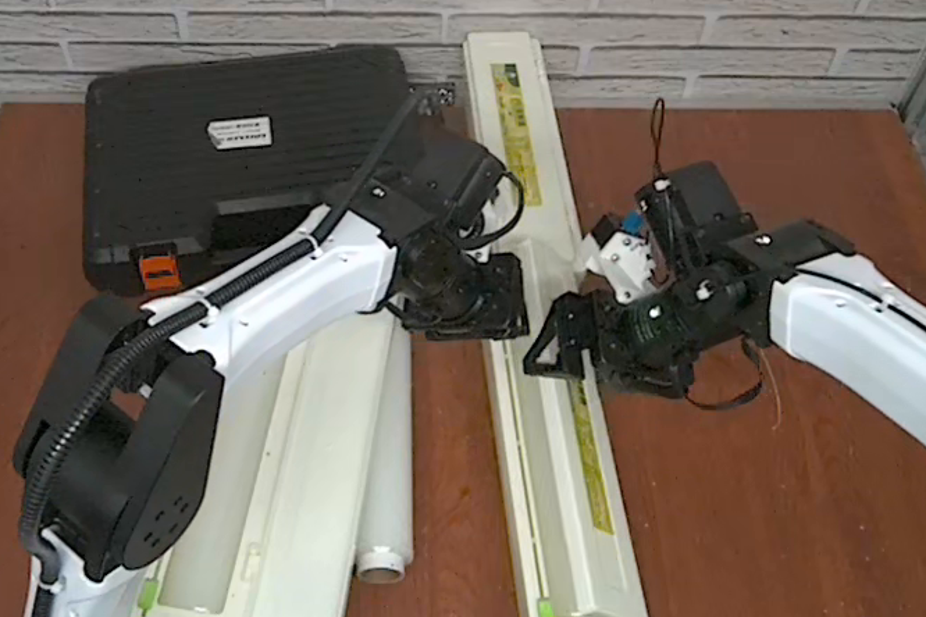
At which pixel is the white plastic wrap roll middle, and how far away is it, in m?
(388, 539), 0.848 m
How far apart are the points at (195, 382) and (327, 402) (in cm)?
39.9
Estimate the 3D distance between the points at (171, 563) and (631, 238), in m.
0.46
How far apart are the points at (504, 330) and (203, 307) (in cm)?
34.1
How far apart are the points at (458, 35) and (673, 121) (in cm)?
28.8
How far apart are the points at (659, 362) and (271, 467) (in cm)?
33.5
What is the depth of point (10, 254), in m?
1.08
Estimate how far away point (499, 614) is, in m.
0.86
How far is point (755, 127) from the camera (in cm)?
122.7
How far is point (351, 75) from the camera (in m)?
1.18
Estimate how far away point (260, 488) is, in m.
0.84
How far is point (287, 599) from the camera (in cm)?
79.0
